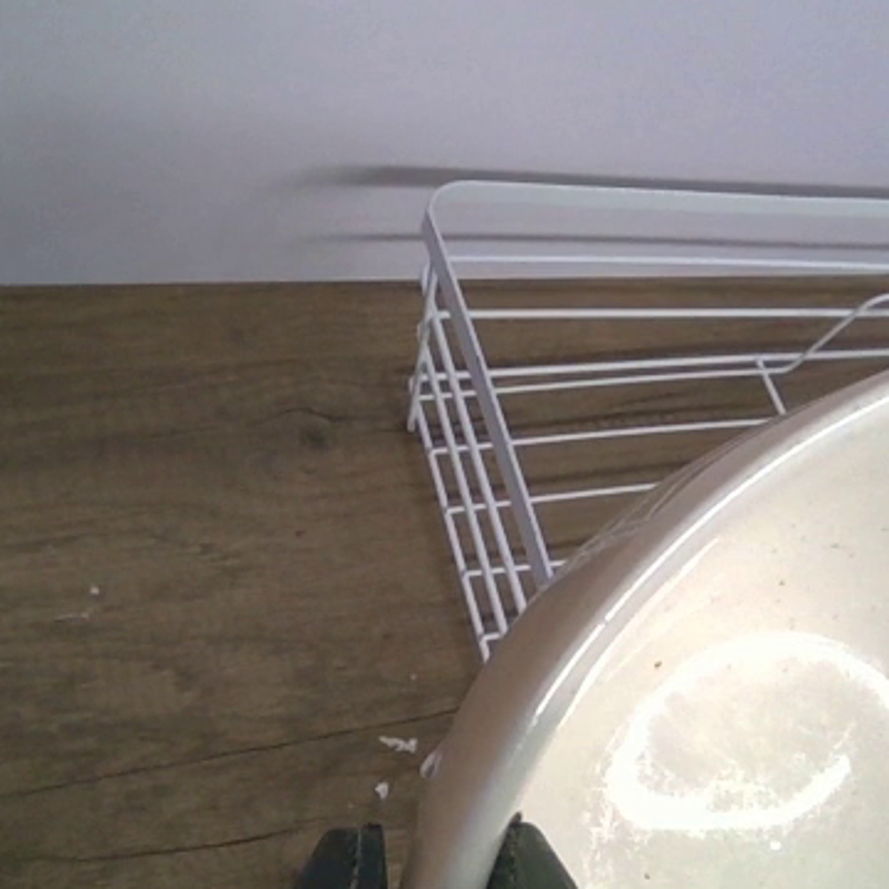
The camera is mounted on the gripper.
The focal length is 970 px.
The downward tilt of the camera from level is 52 deg.
